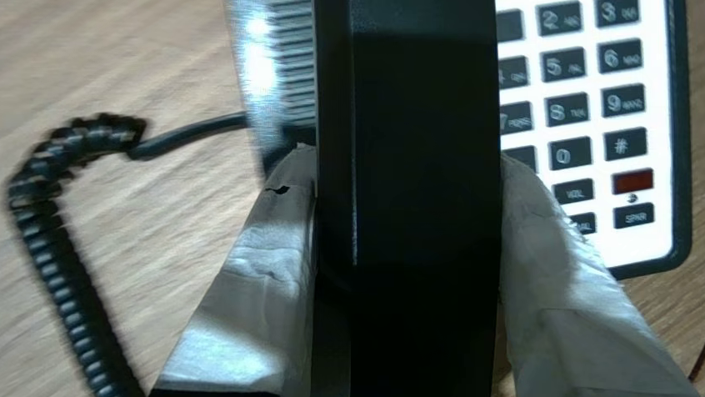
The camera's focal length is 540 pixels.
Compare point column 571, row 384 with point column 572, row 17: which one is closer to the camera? Point column 571, row 384.
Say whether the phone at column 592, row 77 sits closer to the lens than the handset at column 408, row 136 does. No.
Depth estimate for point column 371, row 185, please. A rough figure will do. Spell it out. Twelve centimetres.
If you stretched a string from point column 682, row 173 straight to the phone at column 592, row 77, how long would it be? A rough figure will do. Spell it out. Five centimetres.
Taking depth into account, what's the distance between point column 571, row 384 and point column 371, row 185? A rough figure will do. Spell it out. Six centimetres.
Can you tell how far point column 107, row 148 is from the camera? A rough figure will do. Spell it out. Twenty-one centimetres.
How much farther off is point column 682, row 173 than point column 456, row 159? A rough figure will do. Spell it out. Seven centimetres.
